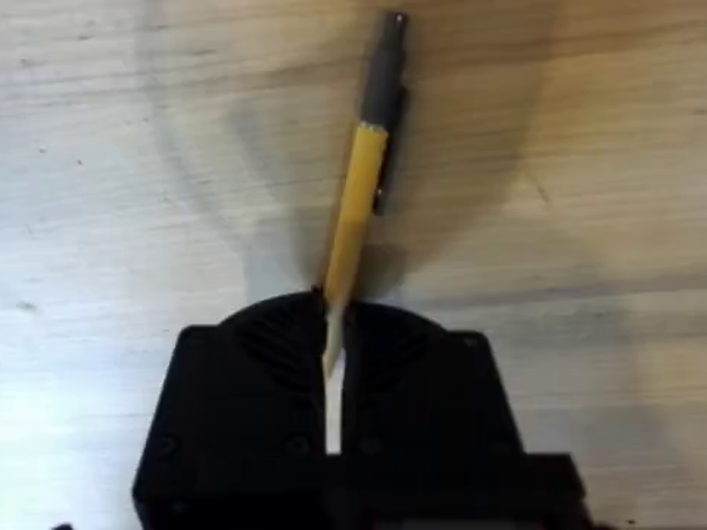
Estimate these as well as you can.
nearer of the spot at pixel <97, 321> and the spot at pixel <424, 87>	the spot at pixel <424, 87>
range to the spot at pixel <195, 52>	162 millimetres
farther one between the spot at pixel <479, 262> and the spot at pixel <609, 64>	the spot at pixel <479, 262>
range the spot at pixel <195, 52> to the spot at pixel <156, 143>	34 millimetres
distance from the spot at pixel <609, 64> to the spot at pixel <424, 87>	54 millimetres
